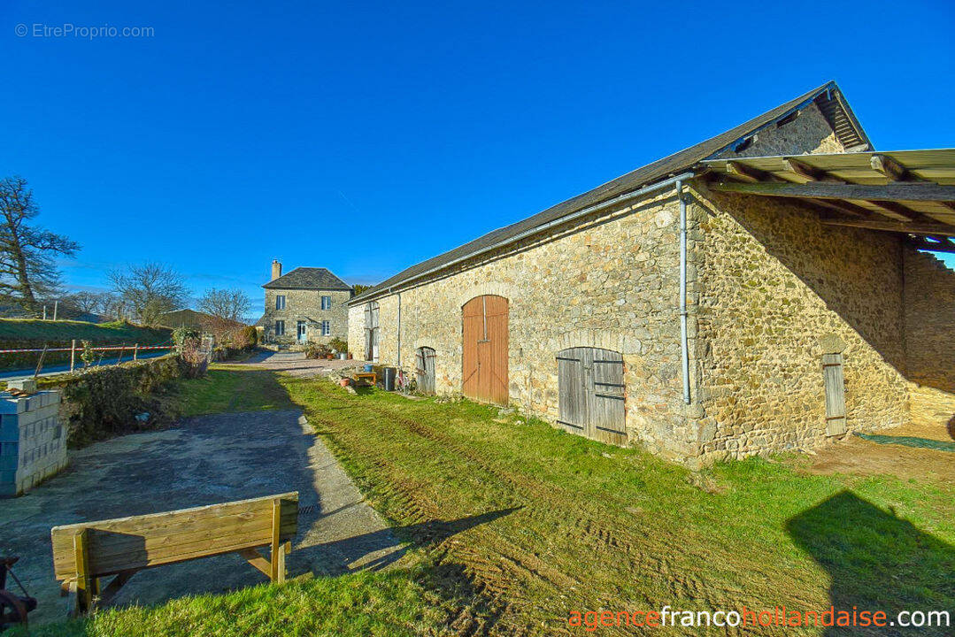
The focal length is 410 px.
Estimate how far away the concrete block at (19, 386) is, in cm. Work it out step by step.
Edge pixels: (6, 386), (37, 386)
Real span ≈ 38.8 cm
Span in pixels = 37 - 6 = 31 px
Distance = focal length * real span / span in pixels = 410 * 38.8 / 31 = 513.2 cm
